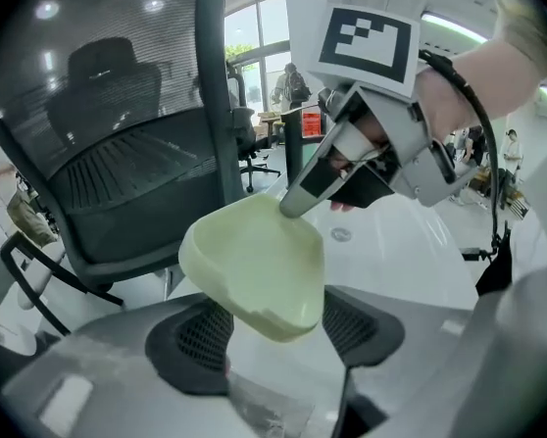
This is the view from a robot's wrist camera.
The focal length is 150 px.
Could you estimate how far the point at (356, 148) is from the camera? Use a full sentence.
The point at (356, 148) lies at roughly 97 mm from the camera.
Let me know the depth of the point at (160, 251). Use a full sentence.
From where the picture was taken, the point at (160, 251) is about 214 mm away.
Under 260 mm from the camera, the point at (332, 161)? True or false?
true
